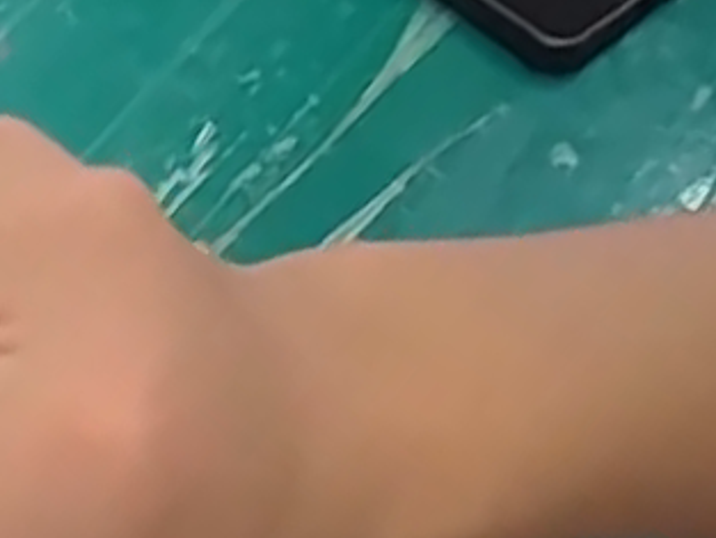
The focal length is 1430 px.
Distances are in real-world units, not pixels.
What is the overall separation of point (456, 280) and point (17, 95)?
6.60 inches

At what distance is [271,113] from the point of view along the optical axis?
382mm

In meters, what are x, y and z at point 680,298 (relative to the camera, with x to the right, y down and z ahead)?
(0.057, 0.005, 0.272)

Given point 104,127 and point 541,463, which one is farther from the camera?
point 104,127

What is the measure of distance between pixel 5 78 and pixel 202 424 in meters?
0.232

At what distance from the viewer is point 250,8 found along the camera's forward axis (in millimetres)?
401

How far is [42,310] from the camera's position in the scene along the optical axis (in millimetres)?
168

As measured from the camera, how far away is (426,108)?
38.7 centimetres

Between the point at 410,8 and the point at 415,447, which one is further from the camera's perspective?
the point at 410,8

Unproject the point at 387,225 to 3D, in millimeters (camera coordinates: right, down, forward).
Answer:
(7, -11, 365)

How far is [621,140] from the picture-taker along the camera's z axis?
389 mm

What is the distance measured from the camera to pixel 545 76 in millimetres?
396

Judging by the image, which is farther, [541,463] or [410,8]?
[410,8]

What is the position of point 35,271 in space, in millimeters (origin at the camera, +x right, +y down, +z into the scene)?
(-39, 0, 169)

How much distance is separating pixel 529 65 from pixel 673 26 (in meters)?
0.047

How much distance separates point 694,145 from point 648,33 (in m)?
0.041

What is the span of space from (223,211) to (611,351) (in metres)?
0.132

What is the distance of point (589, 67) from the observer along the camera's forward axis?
1.309ft

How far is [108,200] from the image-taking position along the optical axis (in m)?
0.177

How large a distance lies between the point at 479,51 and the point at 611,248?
0.450ft

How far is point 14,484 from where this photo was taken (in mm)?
161
